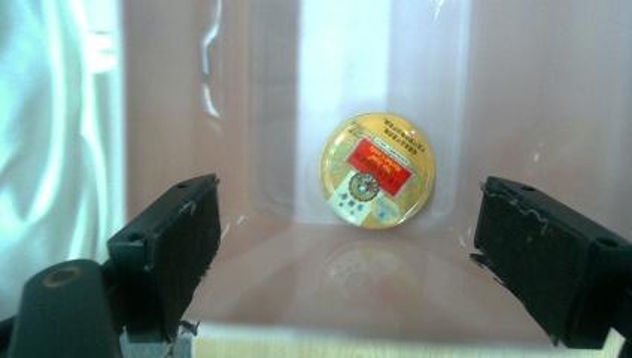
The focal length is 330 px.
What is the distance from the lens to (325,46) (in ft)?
0.720

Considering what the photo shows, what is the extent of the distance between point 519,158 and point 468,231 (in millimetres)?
60

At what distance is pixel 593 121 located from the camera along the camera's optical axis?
214mm

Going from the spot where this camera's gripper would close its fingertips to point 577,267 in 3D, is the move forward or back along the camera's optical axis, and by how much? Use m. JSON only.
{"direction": "back", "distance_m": 0.047}

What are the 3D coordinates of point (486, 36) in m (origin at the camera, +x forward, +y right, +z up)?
(0.212, 0.113, 0.094)

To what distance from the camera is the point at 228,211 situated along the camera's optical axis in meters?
0.233

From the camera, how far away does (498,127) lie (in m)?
0.219

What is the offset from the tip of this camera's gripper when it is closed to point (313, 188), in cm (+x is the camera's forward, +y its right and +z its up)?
(11.8, -1.0, -0.1)

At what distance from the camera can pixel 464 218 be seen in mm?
226

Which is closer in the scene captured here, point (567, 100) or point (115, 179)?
point (567, 100)

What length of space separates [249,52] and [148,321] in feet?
0.636

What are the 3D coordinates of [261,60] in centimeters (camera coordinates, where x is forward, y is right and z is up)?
(22.3, -3.7, 8.1)

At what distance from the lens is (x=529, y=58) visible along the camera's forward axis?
0.697 ft

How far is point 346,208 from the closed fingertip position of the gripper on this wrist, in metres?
0.100

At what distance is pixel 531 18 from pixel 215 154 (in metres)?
0.230

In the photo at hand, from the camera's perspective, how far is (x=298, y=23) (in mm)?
219

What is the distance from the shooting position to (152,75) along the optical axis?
0.740 ft

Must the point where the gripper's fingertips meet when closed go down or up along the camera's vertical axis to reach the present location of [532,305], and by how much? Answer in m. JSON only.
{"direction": "down", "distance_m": 0.024}

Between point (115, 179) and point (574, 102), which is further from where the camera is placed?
point (115, 179)

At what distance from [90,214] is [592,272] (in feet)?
0.922

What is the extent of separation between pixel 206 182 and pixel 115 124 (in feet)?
0.613

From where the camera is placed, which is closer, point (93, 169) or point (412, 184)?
point (412, 184)

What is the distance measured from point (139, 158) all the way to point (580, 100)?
0.307 m

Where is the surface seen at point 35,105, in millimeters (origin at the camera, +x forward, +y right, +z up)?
(218, -191, 50)

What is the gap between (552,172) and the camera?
0.219m
